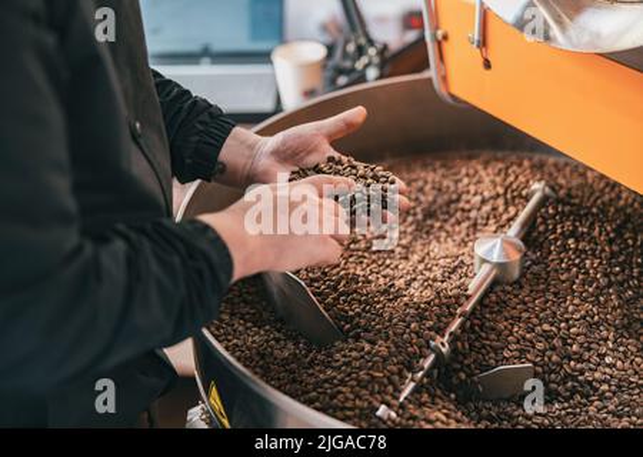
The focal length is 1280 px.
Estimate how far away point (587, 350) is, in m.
1.446
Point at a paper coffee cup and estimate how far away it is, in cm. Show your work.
Position in the image: (299, 72)
Opposite edges: (292, 109), (305, 42)
Size in pixels = √((305 - 292)² + (109 - 42)²) = 68 px
Physical size ≈ 10.8 cm
Depth = focal length × physical size / size in pixels = 1280 × 10.8 / 68 = 203.3 cm
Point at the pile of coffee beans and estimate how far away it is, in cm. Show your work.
Position in the image: (359, 177)
Opposite edges: (295, 170), (387, 192)
Size in pixels = √((387 - 295)² + (192 - 170)²) = 95 px
Physical size ≈ 10.7 cm
Depth = focal length × physical size / size in pixels = 1280 × 10.7 / 95 = 144.2 cm
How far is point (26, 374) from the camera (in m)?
1.124
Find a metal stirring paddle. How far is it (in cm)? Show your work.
Position in the image: (487, 273)
Opposite edges: (390, 419), (542, 182)
Size in pixels = √((542 - 390)² + (419 - 182)²) = 282 px
Physical size ≈ 33.3 cm
Depth = focal length × physical size / size in pixels = 1280 × 33.3 / 282 = 151.1 cm
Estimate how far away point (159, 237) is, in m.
1.174
